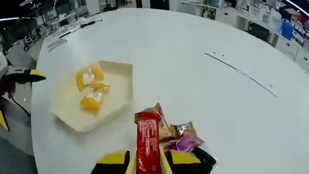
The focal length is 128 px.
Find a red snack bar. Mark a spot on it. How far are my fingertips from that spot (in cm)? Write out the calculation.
Where the fingertips would meet: at (160, 147), depth ~ 12.8 cm
Red snack bar: at (146, 144), depth ~ 13.0 cm
Ahead = object depth - fingertip depth = 13.0 - 12.8 = 0.2 cm
Right of the fingertips ~ -1.5 cm
Down from the fingertips ~ -0.3 cm
Straight-line distance = sqrt(ahead**2 + right**2 + down**2) = sqrt(0.2**2 + (-1.5)**2 + (-0.3)**2) = 1.5 cm
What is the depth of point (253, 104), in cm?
23.4
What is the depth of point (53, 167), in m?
0.162
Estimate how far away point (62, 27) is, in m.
1.044
